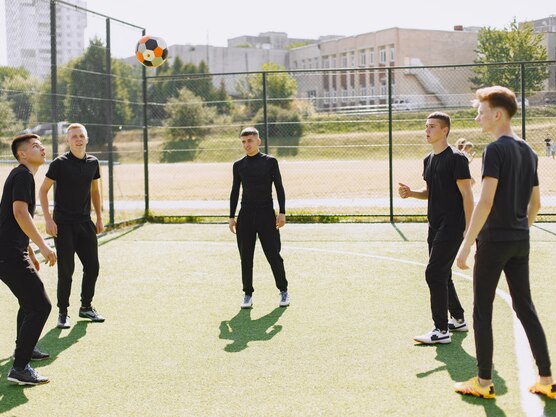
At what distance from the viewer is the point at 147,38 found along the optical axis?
13405 mm

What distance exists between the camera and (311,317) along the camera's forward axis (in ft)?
25.1

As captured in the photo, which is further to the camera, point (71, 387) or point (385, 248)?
point (385, 248)

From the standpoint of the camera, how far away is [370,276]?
9.71m

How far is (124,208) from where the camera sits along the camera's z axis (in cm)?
1554

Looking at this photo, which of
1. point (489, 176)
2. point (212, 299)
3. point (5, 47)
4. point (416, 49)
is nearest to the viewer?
point (489, 176)

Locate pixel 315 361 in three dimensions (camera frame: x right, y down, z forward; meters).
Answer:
(0.31, 1.27, 6.10)

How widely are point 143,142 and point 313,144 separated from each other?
4.84 meters

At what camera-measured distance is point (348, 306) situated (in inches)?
318

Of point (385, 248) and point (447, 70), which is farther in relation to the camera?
point (447, 70)

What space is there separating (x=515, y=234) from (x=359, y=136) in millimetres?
15506

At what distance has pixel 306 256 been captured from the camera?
37.4 feet

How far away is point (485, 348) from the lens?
16.5 feet

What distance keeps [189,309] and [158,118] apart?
11.2 m

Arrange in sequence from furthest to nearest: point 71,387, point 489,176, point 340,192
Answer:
point 340,192, point 71,387, point 489,176

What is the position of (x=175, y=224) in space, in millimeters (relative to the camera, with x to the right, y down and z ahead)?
(-2161, 337, 15472)

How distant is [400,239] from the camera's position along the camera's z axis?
42.3 feet

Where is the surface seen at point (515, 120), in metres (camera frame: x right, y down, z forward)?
(5.33, -1.97, 16.60)

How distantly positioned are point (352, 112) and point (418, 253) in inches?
340

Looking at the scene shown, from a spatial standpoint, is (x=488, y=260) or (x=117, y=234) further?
(x=117, y=234)

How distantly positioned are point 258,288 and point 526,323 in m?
4.52

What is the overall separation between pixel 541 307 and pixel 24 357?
5248 mm

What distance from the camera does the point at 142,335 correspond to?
704cm
